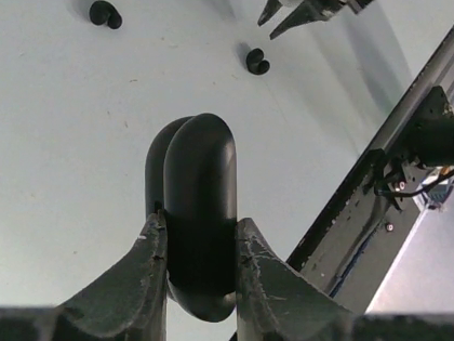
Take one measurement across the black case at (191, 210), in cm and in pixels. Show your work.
Actual size ≈ 6.2 cm
Edge pixels: (191, 116), (191, 314)
Apparent size = 314 − 116 = 198 px
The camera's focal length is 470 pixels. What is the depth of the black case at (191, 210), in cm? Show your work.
Distance from the camera = focal length × actual size / apparent size = 470 × 6.2 / 198 = 14.7 cm
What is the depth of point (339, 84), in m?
0.553
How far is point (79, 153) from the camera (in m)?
0.363
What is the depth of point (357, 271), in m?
0.552
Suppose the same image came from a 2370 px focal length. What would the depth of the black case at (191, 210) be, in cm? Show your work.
Distance from the camera = focal length × actual size / apparent size = 2370 × 6.2 / 198 = 74.2 cm
